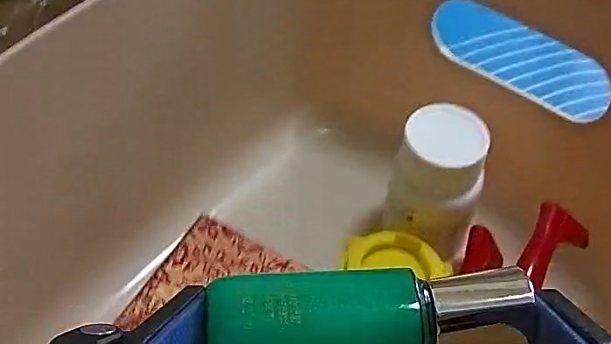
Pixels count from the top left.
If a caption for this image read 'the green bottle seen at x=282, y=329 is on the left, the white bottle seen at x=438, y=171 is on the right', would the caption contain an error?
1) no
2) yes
1
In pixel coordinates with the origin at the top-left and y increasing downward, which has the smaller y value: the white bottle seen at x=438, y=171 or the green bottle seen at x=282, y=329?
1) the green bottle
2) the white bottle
2
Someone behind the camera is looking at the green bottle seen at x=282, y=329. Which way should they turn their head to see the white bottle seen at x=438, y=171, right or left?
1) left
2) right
2
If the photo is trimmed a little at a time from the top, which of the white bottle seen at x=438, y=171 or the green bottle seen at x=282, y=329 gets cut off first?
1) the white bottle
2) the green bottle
1
